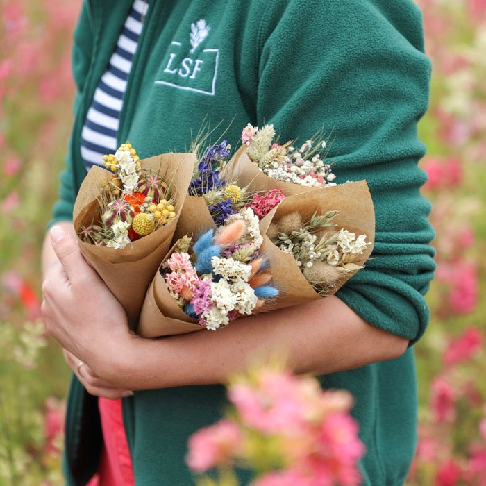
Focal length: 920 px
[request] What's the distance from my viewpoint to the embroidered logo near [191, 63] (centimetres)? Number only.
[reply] 86.1
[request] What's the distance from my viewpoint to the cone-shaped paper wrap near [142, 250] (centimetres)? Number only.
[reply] 71.3
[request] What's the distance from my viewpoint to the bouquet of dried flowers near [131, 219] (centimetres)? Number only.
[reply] 70.9
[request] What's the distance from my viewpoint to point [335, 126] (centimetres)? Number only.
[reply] 78.9
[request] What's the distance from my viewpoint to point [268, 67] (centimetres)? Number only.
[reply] 79.3
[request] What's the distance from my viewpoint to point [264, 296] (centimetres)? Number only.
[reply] 71.6
